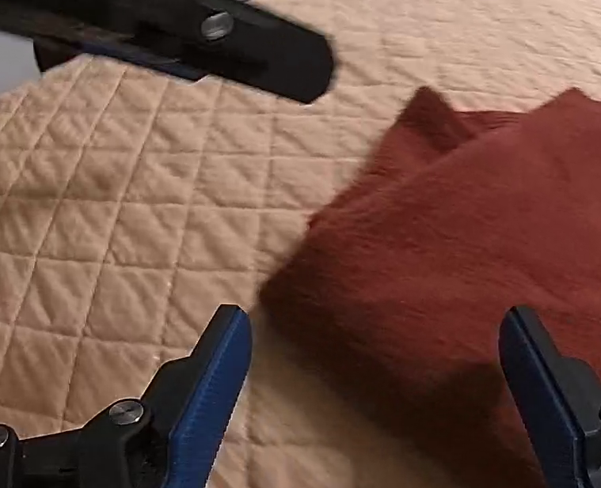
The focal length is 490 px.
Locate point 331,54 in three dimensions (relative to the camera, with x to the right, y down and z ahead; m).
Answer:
(0.007, -0.046, 0.112)

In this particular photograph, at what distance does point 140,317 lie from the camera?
0.522ft

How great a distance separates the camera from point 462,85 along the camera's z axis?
0.244m

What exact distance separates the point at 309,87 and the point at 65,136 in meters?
0.158

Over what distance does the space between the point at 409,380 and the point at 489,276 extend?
42 millimetres

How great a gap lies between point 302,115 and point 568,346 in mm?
156

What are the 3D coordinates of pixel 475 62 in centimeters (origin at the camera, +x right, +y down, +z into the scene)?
(10.2, -10.7, 26.1)

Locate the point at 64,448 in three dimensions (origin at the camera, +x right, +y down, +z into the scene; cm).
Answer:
(-4.5, 3.8, 7.8)

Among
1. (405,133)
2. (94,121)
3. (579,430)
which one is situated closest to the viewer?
(579,430)

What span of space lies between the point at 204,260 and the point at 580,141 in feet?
0.549

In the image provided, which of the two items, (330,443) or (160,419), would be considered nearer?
(160,419)

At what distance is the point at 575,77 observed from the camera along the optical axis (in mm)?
259

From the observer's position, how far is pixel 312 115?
224 mm

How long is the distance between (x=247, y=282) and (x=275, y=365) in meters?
0.033

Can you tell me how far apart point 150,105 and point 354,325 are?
0.523 ft

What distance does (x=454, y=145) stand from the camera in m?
0.180

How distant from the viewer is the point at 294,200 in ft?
0.627

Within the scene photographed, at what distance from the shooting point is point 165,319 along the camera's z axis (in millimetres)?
160

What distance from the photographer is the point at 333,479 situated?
0.125 m

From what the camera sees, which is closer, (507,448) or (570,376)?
(570,376)

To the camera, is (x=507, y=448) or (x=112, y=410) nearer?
(x=112, y=410)

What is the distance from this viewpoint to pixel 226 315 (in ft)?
0.377

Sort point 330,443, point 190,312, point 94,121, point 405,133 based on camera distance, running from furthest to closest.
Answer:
1. point 94,121
2. point 405,133
3. point 190,312
4. point 330,443
